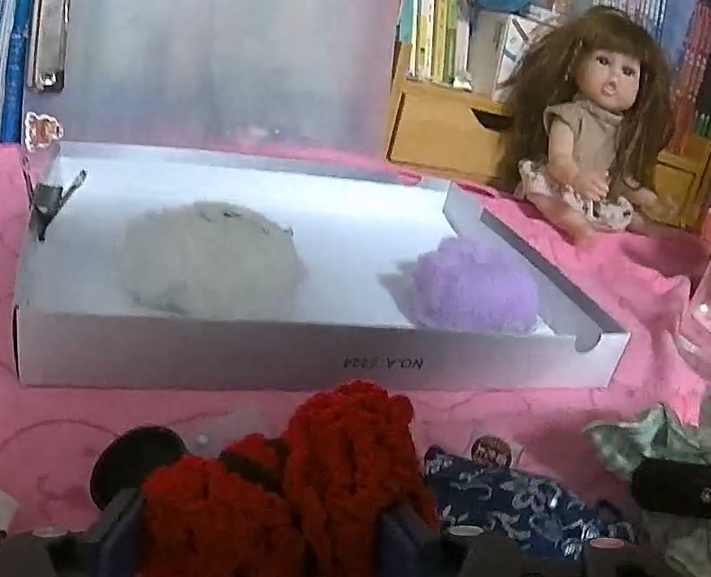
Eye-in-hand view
For the spot at pixel [404, 469] and the open white box near [316, 355], whose distance to the camera is larger?

The open white box near [316, 355] is further.

Guess how far the spot at pixel [664, 132] is from the lens.

Around 0.633m.

Where along the depth axis is the grey pompom near [212, 268], counting from the camera?

0.291m or so.

